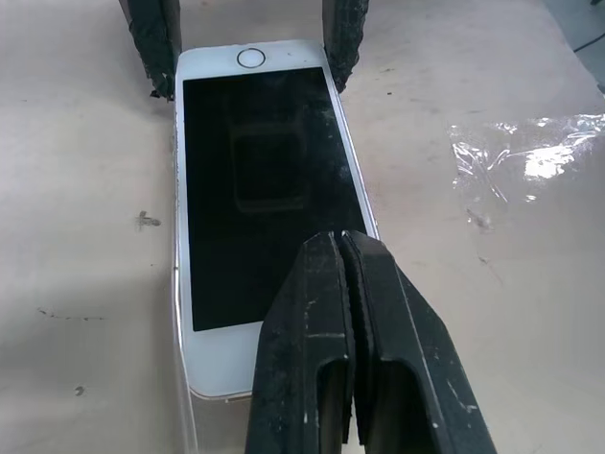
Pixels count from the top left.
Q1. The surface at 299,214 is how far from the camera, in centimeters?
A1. 10.8 centimeters

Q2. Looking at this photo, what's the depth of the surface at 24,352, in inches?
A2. 3.7 inches

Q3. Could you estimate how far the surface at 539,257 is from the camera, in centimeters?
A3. 11.1 centimeters

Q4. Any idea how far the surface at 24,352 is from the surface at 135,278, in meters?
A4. 0.031 meters

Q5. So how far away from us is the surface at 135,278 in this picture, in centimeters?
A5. 10.4 centimeters

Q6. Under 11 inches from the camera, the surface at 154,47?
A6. yes

